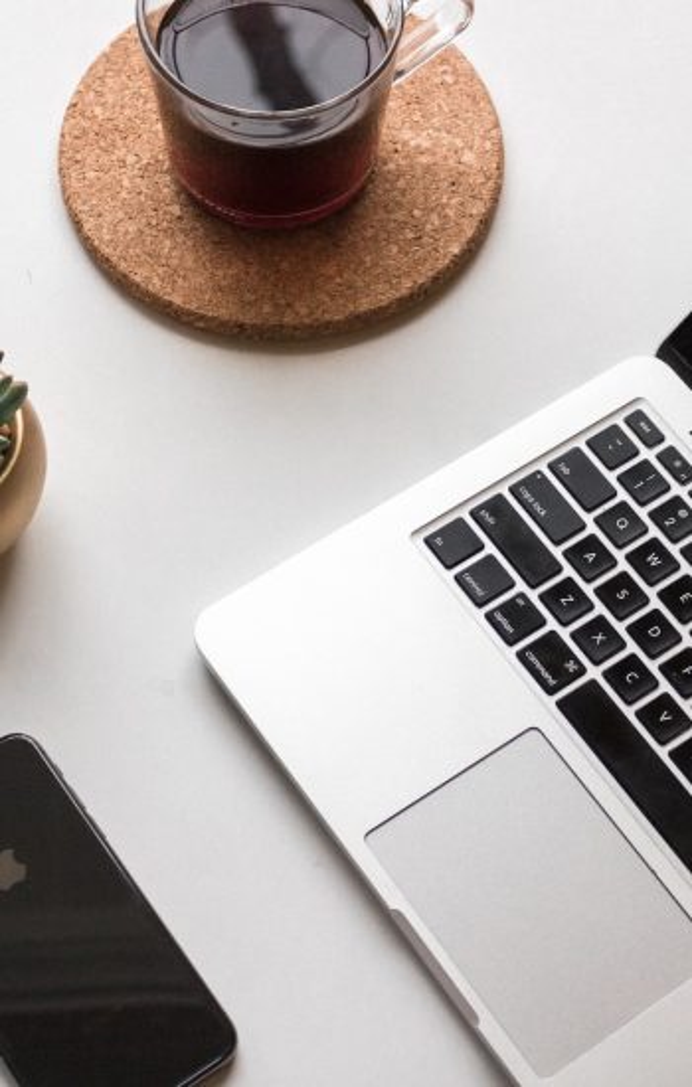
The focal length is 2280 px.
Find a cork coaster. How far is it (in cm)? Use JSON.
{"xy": [301, 261], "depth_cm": 91.6}
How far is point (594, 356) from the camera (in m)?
0.93
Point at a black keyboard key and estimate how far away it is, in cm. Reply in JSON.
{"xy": [517, 540], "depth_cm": 86.9}
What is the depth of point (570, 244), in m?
0.94
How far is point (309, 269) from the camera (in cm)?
91.5
